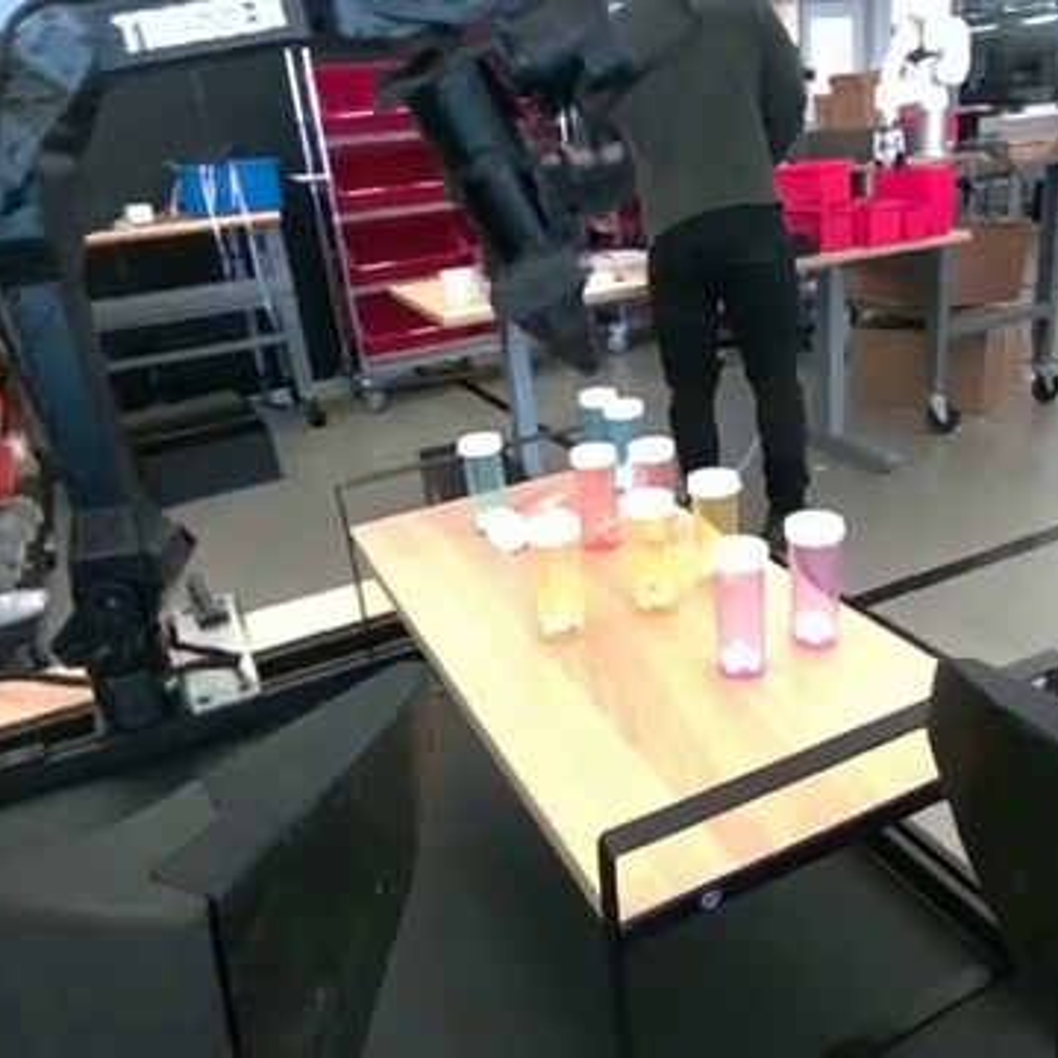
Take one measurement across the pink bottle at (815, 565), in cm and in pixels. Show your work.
Actual size ≈ 6.6 cm
Edges: (815, 509), (815, 648)
Apparent size = 648 − 509 = 139 px
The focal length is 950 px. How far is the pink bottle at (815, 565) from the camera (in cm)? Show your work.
Depth = focal length × actual size / apparent size = 950 × 6.6 / 139 = 45.1 cm
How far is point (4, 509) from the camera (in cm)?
278.6
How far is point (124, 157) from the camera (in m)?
3.941
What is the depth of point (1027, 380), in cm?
379.6
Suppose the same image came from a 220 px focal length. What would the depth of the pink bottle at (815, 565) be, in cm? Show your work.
Depth = focal length × actual size / apparent size = 220 × 6.6 / 139 = 10.4 cm
